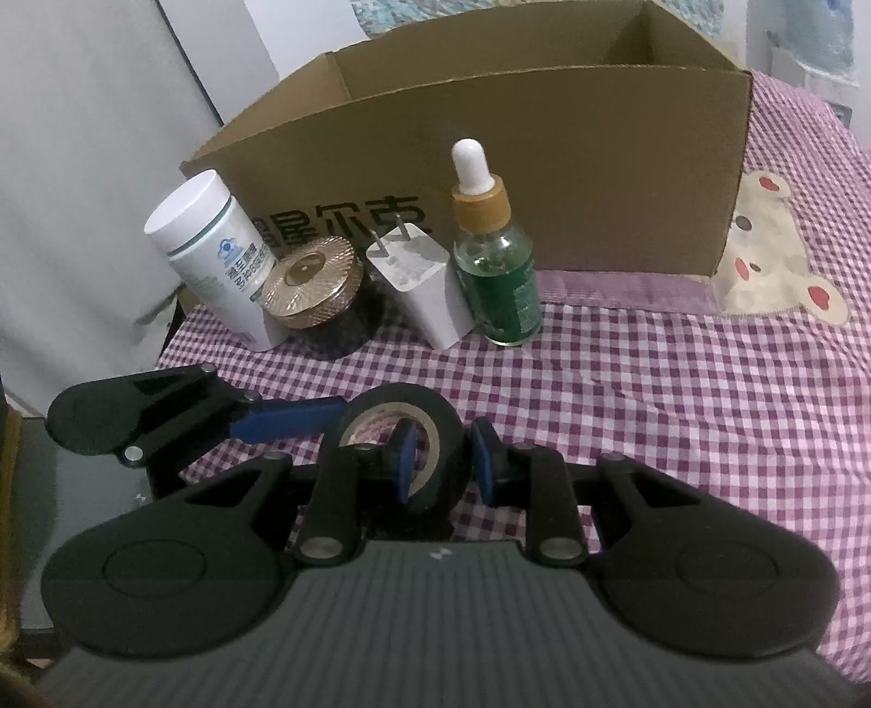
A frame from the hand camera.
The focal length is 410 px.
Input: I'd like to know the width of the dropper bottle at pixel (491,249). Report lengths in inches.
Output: ~1.2 inches.
